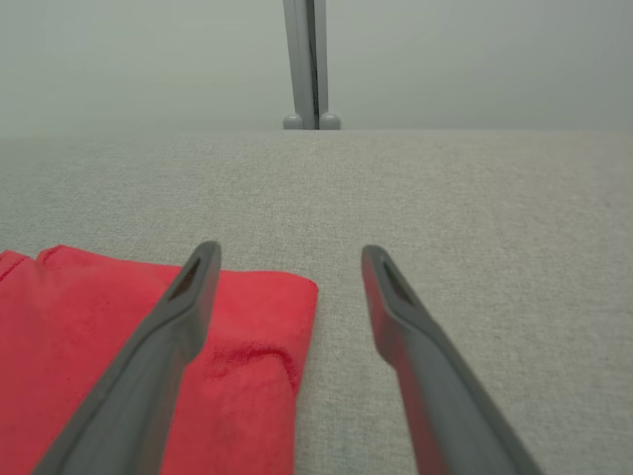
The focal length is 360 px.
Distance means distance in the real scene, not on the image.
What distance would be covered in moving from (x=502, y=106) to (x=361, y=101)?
235 mm

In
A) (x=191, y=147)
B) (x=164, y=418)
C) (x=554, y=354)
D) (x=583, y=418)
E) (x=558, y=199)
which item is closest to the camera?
(x=164, y=418)

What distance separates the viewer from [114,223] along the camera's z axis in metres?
0.287

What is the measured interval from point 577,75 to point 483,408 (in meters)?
0.689

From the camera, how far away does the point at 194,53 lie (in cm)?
61.8

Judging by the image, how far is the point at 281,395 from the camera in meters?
0.162

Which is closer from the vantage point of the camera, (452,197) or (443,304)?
(443,304)

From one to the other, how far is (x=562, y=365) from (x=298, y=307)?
0.142m

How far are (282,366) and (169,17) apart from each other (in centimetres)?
63.9

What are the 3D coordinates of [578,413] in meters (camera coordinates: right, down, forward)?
(0.126, 0.085, 0.178)

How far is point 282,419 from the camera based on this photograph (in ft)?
0.512

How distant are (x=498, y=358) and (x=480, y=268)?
6.1 centimetres

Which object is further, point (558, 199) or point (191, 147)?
point (191, 147)

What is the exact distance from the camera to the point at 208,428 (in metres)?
0.149

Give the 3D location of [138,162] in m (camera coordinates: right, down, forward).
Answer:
(-0.187, -0.079, 0.364)

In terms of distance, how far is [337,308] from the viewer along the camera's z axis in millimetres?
219

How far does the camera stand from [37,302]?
182mm

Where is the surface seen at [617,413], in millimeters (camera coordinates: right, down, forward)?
(145, 85, 177)

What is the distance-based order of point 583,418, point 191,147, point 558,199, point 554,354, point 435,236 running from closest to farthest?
point 583,418 → point 554,354 → point 435,236 → point 558,199 → point 191,147

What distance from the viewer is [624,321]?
0.210 meters

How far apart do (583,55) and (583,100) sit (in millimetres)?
76

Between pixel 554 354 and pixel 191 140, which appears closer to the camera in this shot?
pixel 554 354

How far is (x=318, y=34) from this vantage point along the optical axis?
0.578 meters
